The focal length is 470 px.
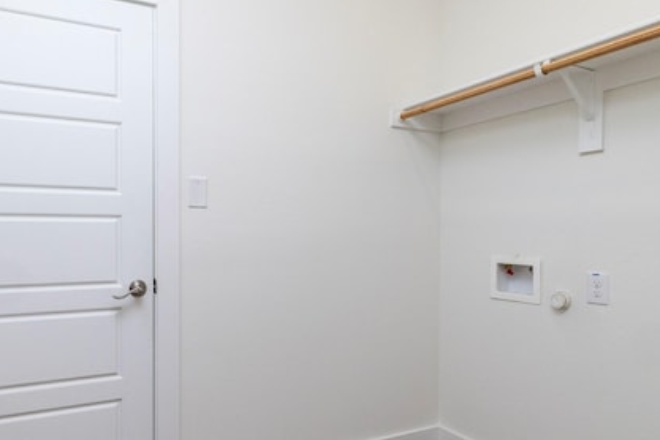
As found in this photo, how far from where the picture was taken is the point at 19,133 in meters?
1.57

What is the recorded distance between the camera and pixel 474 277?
7.97ft

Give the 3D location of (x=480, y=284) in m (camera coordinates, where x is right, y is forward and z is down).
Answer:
(0.72, 2.40, 0.32)

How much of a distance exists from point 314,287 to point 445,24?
1561 millimetres

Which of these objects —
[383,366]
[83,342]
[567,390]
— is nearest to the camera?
[83,342]

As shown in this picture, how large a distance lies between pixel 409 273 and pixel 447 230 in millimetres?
314

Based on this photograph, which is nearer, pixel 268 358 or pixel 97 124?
pixel 97 124

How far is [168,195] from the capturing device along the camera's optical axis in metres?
1.83

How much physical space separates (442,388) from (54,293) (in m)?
1.97

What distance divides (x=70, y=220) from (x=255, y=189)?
0.76m

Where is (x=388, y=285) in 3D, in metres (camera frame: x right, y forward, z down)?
(0.29, 2.42, 0.34)

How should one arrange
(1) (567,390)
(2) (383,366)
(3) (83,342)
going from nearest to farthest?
(3) (83,342) → (1) (567,390) → (2) (383,366)

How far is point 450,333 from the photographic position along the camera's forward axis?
2533mm

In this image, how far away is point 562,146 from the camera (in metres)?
2.08

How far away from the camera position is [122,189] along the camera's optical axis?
1747mm

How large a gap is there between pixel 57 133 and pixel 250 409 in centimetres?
137

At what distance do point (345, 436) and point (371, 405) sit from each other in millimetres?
194

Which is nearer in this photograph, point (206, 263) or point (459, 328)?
point (206, 263)

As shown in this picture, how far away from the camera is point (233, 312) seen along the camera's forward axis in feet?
6.48

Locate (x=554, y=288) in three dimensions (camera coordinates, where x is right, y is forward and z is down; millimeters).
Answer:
(927, 2086, 295)

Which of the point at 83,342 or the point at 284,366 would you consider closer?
the point at 83,342

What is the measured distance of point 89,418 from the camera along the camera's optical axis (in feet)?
5.42

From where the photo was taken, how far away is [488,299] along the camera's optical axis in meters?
2.35
